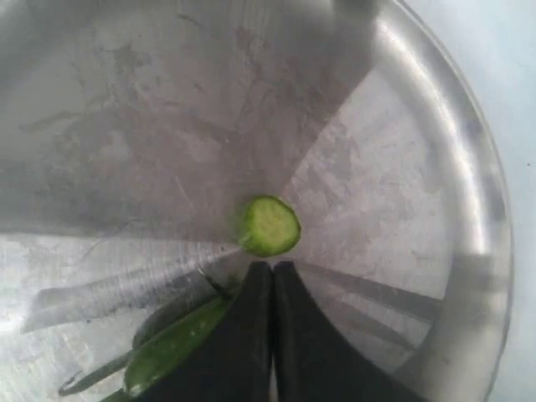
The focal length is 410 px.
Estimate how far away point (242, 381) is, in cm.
6.4
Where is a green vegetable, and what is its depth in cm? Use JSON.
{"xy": [269, 228], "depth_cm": 15.4}
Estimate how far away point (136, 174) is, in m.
0.154
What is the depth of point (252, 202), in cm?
16.3
